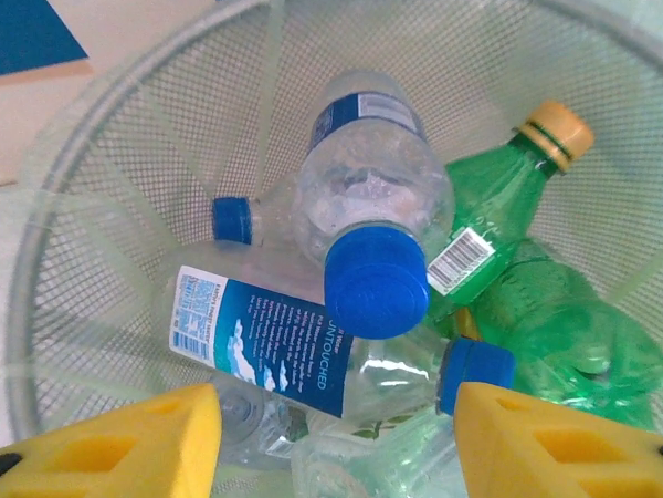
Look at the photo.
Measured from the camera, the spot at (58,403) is 13.7 cm away.
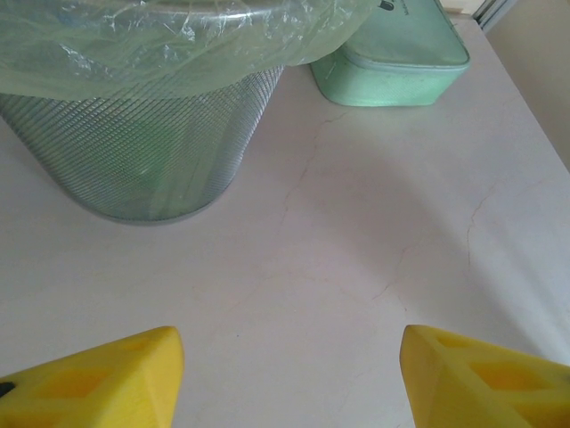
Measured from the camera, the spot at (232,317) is 36.2 cm away.
